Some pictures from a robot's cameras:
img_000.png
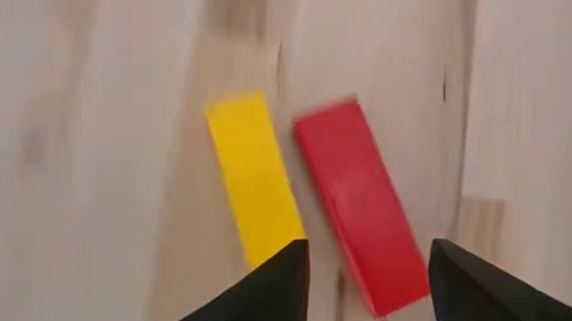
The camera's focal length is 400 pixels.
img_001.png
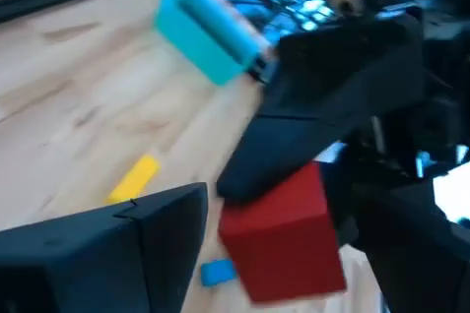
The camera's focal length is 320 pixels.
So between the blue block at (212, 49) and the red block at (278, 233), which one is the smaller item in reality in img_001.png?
the red block
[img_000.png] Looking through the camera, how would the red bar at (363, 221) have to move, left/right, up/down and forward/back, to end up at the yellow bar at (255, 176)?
left by 0.043 m; up by 0.018 m; back by 0.005 m
